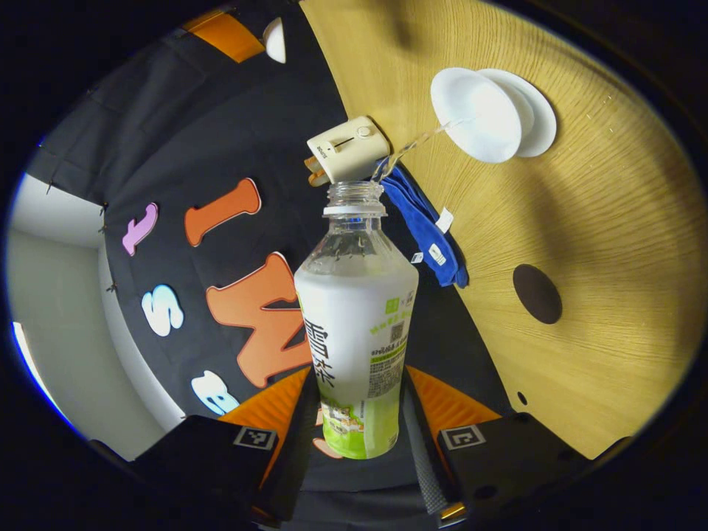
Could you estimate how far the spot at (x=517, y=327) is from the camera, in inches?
about 12.9 inches
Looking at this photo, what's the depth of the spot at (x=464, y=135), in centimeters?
about 13.4 centimeters
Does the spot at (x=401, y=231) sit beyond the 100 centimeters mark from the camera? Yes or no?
no
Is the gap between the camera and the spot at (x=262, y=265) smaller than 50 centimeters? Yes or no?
no
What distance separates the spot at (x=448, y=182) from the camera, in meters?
about 0.327 meters
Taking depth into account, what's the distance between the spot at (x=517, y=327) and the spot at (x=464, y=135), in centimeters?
about 36.4 centimeters
